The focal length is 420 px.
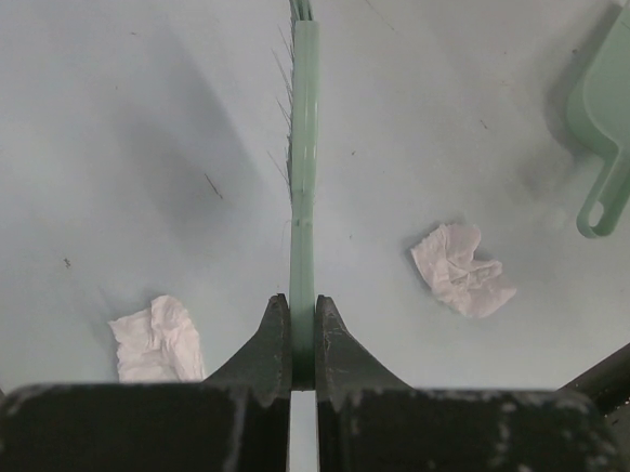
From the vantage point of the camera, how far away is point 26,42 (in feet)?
1.158

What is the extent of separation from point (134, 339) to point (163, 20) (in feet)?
0.889

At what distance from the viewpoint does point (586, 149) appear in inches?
14.83

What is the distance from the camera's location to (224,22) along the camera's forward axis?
36.2 centimetres

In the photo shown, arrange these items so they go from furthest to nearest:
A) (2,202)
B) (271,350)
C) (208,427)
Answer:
(2,202)
(271,350)
(208,427)

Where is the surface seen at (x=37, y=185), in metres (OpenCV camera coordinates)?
(-0.234, -0.042, 0.352)

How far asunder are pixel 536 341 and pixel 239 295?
26.5cm

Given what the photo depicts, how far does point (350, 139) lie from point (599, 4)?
0.828 ft

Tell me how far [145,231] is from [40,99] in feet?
0.463

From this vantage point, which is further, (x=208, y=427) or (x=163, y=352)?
(x=163, y=352)

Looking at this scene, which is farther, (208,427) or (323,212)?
(323,212)

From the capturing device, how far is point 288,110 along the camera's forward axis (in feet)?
1.192

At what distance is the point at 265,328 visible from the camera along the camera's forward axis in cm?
11.3

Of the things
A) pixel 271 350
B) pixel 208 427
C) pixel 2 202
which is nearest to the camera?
pixel 208 427

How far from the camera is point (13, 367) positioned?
1.144 ft

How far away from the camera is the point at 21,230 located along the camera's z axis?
35.1 cm

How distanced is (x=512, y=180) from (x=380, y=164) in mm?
118

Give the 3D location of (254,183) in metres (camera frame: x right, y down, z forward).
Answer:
(-0.051, -0.045, 0.362)

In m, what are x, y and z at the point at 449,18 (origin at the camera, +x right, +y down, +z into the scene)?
(0.117, -0.189, 0.372)

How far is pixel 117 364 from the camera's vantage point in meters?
0.353

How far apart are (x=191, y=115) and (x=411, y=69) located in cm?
19.4

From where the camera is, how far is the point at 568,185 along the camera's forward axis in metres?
0.376

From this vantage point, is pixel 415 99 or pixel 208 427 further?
pixel 415 99
